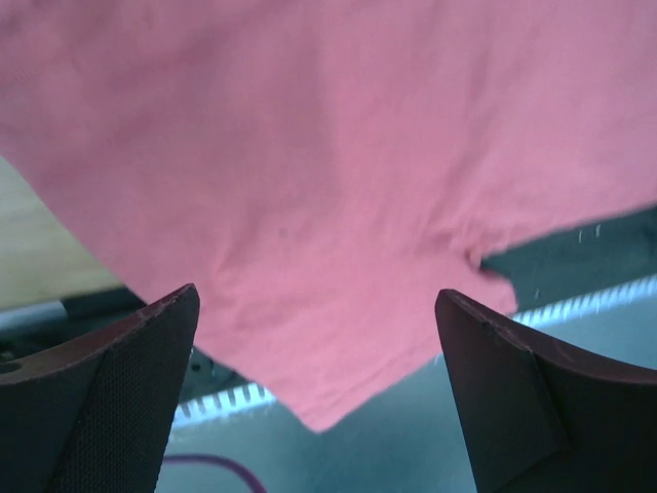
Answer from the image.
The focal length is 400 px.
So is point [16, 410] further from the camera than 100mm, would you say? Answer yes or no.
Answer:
no
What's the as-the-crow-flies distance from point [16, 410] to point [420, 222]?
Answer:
about 241mm
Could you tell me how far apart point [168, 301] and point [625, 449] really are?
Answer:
about 119mm
